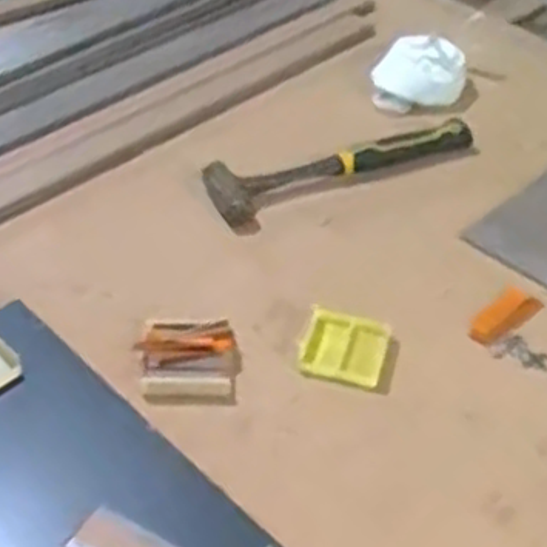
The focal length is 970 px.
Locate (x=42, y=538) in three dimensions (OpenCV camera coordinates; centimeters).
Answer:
(-15.0, 17.1, 63.4)

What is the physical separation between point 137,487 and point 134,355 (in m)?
0.128

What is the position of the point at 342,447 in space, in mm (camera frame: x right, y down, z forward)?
(49, 124, 708)

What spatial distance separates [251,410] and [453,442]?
0.482ft

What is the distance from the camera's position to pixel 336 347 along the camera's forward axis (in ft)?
2.513

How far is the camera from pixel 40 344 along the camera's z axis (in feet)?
2.320

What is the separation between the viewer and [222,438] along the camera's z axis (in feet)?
2.322

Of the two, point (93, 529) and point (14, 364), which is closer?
point (93, 529)

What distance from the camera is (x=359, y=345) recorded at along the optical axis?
2.525 feet

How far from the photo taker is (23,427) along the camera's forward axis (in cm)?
69.4

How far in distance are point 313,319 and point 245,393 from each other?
84 mm

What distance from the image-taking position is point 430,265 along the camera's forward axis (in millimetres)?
831

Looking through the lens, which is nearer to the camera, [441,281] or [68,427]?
[68,427]

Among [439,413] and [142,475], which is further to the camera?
[439,413]

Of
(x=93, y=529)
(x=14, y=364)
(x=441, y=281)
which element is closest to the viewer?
(x=93, y=529)

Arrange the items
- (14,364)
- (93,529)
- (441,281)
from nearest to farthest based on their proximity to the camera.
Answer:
(93,529)
(14,364)
(441,281)

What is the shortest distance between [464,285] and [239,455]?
249 millimetres

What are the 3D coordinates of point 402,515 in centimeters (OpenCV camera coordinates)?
(8.6, 16.2, 67.2)

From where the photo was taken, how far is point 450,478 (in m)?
0.694

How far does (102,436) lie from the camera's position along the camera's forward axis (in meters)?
0.674

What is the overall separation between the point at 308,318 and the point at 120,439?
0.188 m

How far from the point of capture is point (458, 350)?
2.554 feet

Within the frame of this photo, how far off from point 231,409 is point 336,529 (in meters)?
0.120
